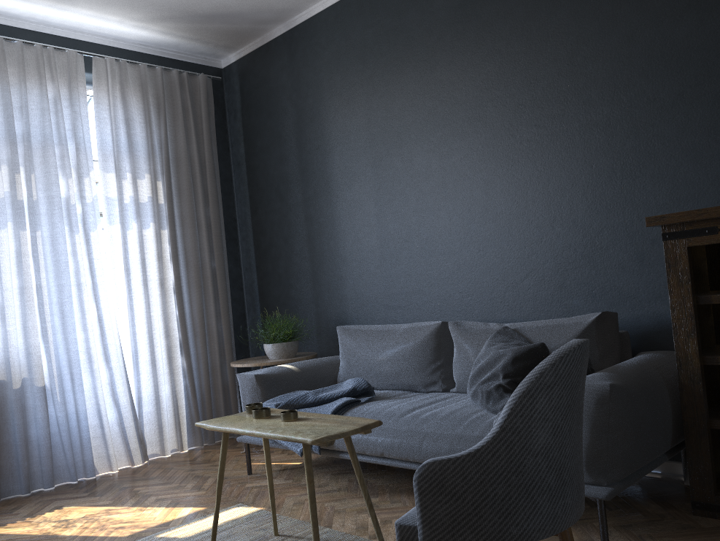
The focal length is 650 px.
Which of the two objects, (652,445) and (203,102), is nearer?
(652,445)

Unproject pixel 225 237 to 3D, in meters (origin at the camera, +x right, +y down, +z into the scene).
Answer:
(-1.05, -0.26, 5.05)

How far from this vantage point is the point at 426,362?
3.49m

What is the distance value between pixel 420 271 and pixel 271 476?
5.60 feet

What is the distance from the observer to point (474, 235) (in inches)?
144

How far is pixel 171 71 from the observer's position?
4827 mm

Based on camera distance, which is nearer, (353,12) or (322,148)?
(353,12)

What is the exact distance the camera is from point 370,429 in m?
2.17

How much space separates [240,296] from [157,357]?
38.5 inches

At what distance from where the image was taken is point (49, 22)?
4376 mm

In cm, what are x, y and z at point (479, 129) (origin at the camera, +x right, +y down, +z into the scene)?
(67, -78, 361)

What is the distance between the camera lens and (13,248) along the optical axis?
13.0 feet

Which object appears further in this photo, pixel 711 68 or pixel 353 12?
pixel 353 12

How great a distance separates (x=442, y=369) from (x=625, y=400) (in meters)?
1.31

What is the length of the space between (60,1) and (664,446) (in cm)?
419

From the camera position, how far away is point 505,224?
352 centimetres

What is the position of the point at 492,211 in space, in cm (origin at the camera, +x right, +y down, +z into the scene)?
(73, -33, 357)

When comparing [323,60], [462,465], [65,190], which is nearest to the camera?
[462,465]

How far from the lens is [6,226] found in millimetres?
3920

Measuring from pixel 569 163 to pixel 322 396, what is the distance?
174cm

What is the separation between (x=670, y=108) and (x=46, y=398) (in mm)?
3780

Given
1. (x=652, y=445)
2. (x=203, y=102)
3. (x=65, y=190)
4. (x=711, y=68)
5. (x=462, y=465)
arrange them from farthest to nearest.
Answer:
(x=203, y=102), (x=65, y=190), (x=711, y=68), (x=652, y=445), (x=462, y=465)

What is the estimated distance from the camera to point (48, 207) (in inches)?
162
